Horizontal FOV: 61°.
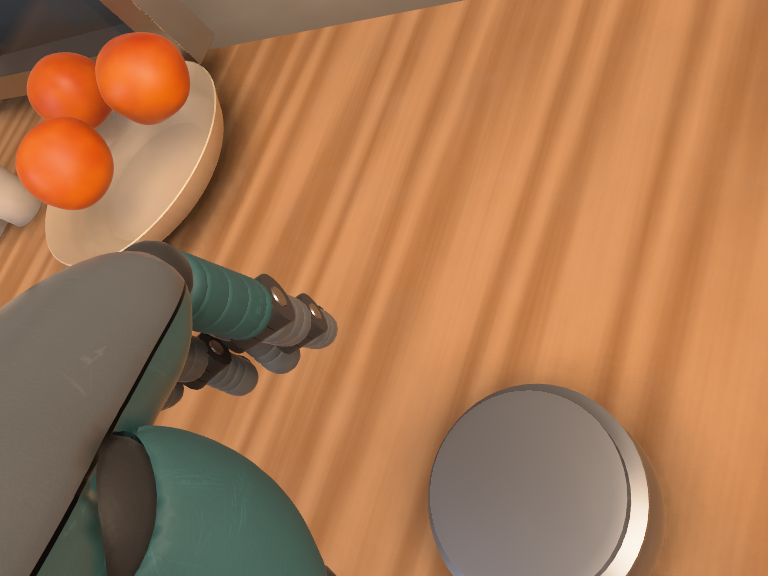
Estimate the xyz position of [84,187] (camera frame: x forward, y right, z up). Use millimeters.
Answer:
(607, -277, 93)

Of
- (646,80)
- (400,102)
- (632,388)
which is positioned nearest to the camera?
(632,388)

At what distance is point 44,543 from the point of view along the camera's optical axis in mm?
75

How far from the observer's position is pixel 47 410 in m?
0.09

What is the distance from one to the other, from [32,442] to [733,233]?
1.319ft

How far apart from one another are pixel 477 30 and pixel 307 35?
0.729 ft

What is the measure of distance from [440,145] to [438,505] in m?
0.31

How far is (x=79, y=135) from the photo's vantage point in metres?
0.60

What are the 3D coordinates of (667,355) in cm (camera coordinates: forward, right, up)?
(38.1, 16.5, -3.9)

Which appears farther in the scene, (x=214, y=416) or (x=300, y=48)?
(x=300, y=48)

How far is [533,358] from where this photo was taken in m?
0.42

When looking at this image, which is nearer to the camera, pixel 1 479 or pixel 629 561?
pixel 1 479

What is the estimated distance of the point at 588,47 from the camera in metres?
0.51

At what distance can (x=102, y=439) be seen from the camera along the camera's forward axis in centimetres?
9.1

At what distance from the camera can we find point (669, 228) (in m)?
0.41

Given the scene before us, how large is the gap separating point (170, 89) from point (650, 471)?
51.7cm

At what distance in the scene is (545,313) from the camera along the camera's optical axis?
43.3 centimetres

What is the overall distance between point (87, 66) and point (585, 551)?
67.2 cm

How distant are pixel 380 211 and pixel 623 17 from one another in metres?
0.24

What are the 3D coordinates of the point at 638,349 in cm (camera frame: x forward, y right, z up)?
(39.1, 15.2, -3.7)

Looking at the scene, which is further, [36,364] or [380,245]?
[380,245]

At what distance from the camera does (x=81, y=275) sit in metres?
0.12

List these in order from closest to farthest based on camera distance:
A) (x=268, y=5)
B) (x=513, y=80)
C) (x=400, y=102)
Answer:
(x=513, y=80) → (x=400, y=102) → (x=268, y=5)
